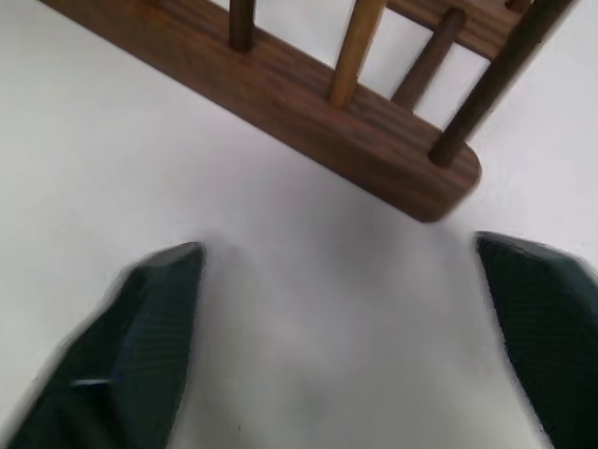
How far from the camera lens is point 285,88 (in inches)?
4.90

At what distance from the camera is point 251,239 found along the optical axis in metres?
0.12

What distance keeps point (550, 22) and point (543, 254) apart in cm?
4.7

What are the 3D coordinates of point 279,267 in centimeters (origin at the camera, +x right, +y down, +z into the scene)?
(-0.6, 1.2, 11.7)

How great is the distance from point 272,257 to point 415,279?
42 mm

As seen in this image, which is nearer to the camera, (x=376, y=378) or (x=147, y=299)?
(x=147, y=299)

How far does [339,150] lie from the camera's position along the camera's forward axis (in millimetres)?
125

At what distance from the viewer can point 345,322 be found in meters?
0.11

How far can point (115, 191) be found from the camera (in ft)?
0.39

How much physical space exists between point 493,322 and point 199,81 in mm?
116

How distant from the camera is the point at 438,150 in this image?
0.12m

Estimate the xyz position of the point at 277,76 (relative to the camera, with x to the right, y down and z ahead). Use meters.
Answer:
(-0.006, -0.045, 0.126)

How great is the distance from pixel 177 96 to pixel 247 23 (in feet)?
0.12

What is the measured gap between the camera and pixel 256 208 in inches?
4.92

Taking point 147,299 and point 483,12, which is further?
point 483,12

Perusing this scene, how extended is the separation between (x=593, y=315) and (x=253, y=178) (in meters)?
0.09

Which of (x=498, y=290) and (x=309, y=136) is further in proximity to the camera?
(x=309, y=136)

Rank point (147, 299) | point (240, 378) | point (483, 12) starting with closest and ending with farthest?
point (147, 299) < point (240, 378) < point (483, 12)

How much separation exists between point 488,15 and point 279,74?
0.10 metres

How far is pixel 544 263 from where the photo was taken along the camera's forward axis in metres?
0.07

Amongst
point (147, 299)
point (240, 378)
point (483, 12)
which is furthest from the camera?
point (483, 12)

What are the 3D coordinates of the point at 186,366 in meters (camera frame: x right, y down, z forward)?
(-0.022, 0.028, 0.082)

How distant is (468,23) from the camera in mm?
175
